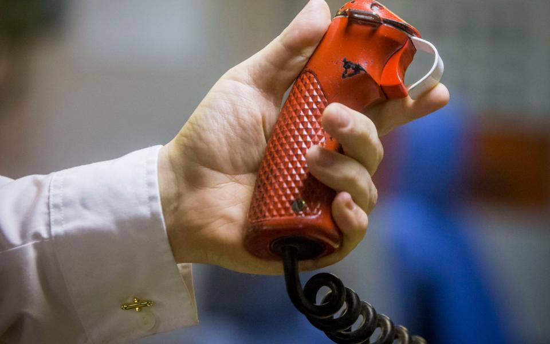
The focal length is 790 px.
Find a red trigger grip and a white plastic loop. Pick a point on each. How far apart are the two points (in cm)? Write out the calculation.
Red trigger grip: pixel (397, 71), depth ≈ 40.1 cm
White plastic loop: pixel (432, 72), depth ≈ 41.3 cm
Difference in the image plane ≈ 2.0 cm
Depth difference = 41.3 - 40.1 = 1.2 cm
Total distance = √(difference in the image plane² + depth difference²) = √(2.0² + 1.2²) = 2.3 cm
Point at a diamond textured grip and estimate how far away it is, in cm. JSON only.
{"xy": [324, 80], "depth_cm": 40.5}
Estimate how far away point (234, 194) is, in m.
0.441
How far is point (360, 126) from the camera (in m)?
0.388
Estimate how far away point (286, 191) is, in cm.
38.4
